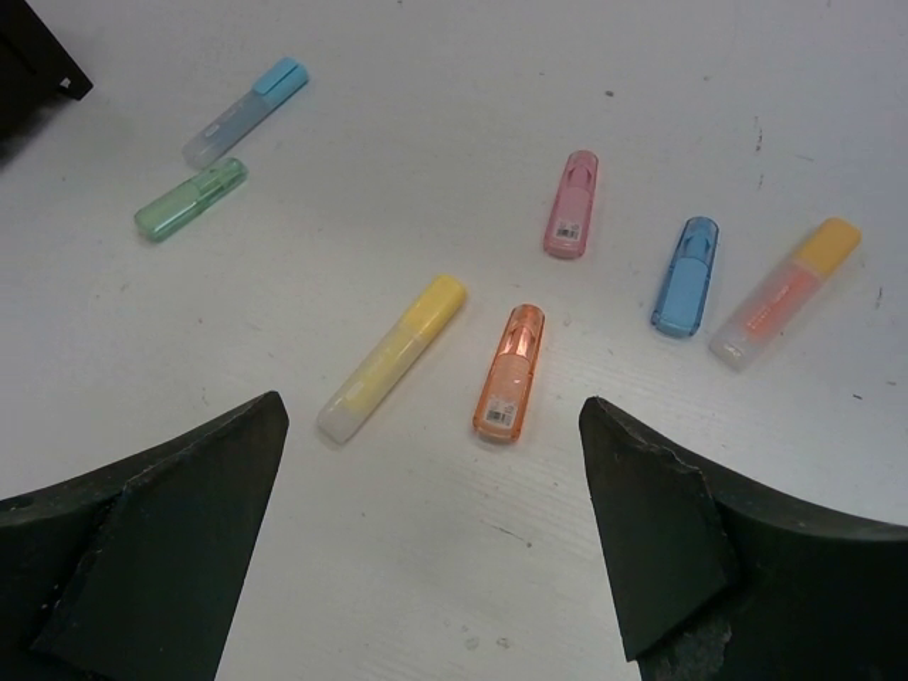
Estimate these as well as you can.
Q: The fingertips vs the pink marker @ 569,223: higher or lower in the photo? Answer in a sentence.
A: In the photo, the fingertips appear lower than the pink marker @ 569,223.
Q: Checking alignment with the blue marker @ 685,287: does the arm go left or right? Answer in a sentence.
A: To reach the blue marker @ 685,287, the hand has to go right.
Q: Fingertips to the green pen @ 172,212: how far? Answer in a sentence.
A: From the fingertips, the distance to the green pen @ 172,212 comes to 0.326 m.
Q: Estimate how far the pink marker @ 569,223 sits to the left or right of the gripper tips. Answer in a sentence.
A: The left/right displacement of the pink marker @ 569,223 relative to the tool tip is 0.078 m right.
